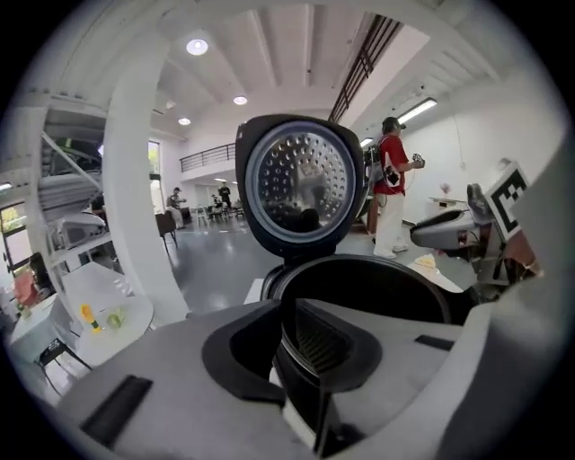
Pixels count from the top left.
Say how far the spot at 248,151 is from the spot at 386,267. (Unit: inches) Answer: 12.1 inches.
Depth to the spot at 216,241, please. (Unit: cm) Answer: 298.5 centimetres.
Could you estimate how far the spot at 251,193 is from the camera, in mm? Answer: 213 millimetres.
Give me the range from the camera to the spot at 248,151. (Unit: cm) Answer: 18.5 centimetres.
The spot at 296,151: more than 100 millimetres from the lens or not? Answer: Yes.
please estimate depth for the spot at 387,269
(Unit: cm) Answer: 21.0 centimetres.
